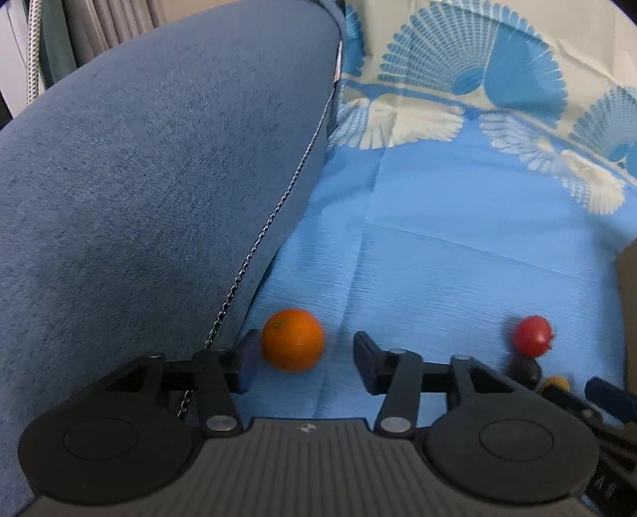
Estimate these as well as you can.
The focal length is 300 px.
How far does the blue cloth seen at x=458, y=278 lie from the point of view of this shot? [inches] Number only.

8

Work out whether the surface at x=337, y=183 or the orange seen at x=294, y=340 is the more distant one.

surface at x=337, y=183

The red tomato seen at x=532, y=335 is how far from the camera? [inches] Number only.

6

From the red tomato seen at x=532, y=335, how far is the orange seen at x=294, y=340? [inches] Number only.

6

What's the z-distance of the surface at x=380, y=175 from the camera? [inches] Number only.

10

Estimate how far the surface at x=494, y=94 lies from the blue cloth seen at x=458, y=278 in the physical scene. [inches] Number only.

12

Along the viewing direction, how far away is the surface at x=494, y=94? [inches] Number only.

12

